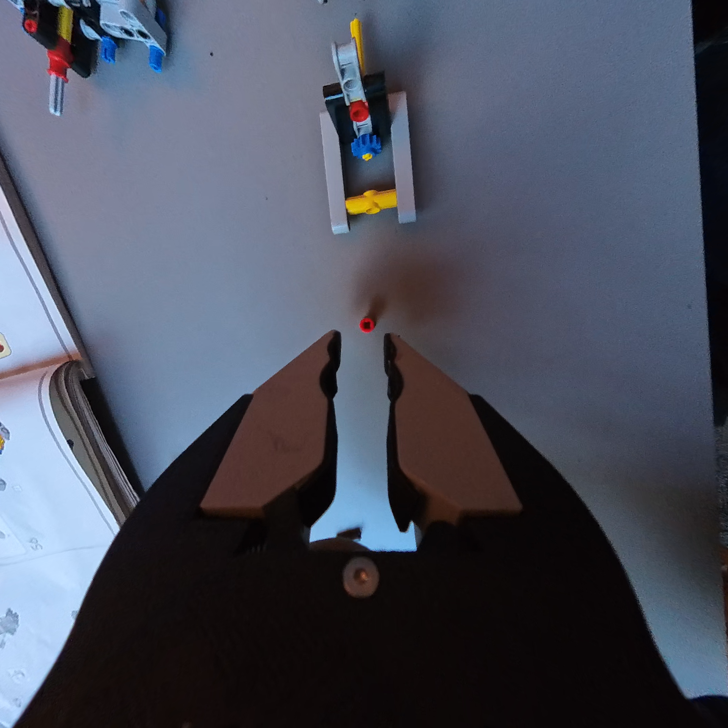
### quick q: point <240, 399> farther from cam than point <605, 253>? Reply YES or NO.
NO

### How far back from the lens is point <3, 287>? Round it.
Estimated at 0.18 m.

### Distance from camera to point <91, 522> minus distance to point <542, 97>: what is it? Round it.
Point <91, 522> sits 0.05 m further back.

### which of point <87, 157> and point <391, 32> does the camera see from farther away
It would be point <87, 157>.

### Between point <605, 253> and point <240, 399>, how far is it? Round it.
Best guess: 0.17 m.

